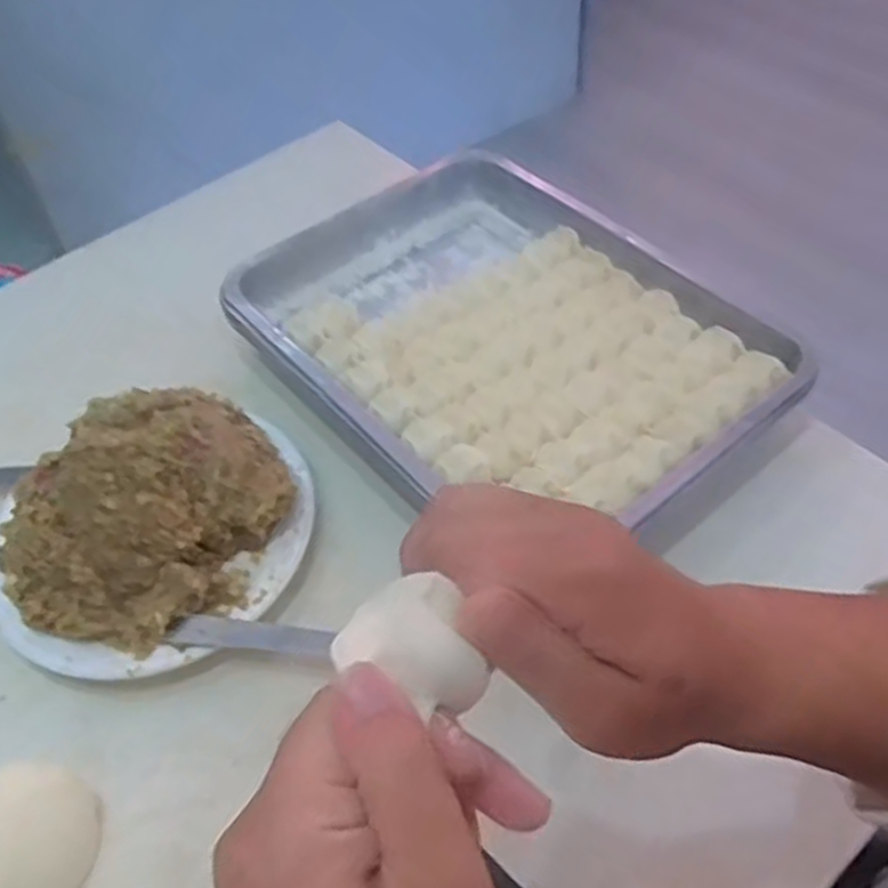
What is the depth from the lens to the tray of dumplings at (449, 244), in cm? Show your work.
Edge pixels: (221, 288), (814, 378)
True size across the line of sight ≈ 45.9 cm
Apparent size = √((814 − 221)² + (378 − 288)²) = 600 px
Focal length ≈ 870 px
Depth = focal length × true size / apparent size = 870 × 45.9 / 600 = 66.6 cm
